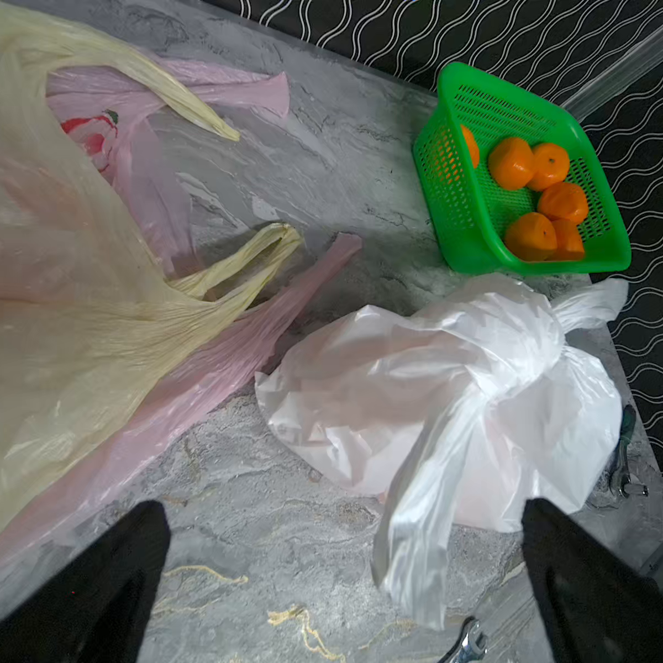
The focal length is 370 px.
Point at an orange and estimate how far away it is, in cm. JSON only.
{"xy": [551, 169], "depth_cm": 62.1}
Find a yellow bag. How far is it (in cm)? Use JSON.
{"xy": [9, 323], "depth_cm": 20.1}
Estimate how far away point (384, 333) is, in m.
0.249
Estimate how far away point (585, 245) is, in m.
0.636
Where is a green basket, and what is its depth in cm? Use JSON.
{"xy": [473, 208], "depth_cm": 40.8}
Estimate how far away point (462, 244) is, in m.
0.447
